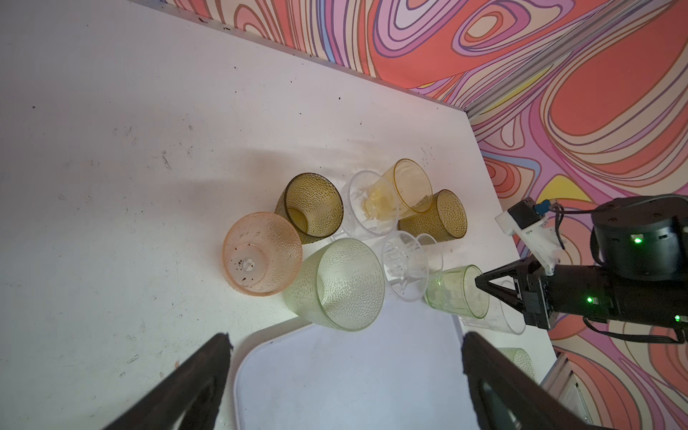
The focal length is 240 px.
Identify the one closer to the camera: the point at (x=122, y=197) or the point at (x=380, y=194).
the point at (x=122, y=197)
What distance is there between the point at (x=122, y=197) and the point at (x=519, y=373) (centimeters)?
32.8 cm
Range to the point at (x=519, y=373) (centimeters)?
7.0 cm
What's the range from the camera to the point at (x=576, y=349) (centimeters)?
64.2 cm
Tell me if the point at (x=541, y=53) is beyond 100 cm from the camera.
no
